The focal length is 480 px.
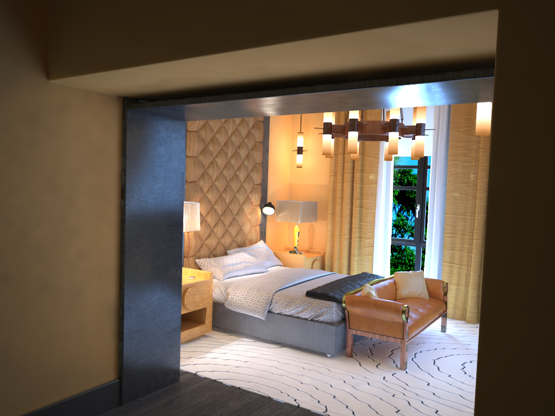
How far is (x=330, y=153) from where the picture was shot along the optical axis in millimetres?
4740

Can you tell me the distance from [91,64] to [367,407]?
9.69 ft

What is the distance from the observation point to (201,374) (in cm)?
406

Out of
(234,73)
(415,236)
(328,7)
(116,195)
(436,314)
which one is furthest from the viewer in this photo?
(415,236)

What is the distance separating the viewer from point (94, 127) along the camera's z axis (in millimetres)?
3168

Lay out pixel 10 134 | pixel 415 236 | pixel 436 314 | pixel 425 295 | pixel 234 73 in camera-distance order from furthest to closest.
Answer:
pixel 415 236
pixel 425 295
pixel 436 314
pixel 10 134
pixel 234 73

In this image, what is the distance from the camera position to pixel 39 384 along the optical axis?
116 inches

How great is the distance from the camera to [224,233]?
6187mm

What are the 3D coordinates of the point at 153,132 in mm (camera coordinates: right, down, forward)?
(-915, -633, 3549)

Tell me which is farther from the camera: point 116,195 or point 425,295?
point 425,295

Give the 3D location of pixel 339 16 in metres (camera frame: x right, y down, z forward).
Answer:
(0.24, -0.77, 1.85)

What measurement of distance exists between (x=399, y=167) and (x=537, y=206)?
5.51 meters

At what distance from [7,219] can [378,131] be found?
3.18 meters

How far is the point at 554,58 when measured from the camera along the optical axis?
147 centimetres

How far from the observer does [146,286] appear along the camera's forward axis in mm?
3578

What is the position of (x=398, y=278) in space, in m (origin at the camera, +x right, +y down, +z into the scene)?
(1.40, 0.70, 5.57)

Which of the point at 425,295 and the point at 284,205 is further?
the point at 284,205

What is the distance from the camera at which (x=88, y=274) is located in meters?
3.20

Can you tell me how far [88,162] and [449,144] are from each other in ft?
15.3

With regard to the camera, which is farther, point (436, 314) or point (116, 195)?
point (436, 314)

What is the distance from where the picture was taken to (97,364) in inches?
130

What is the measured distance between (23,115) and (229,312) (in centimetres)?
304

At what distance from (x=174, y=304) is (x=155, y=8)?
2276 mm
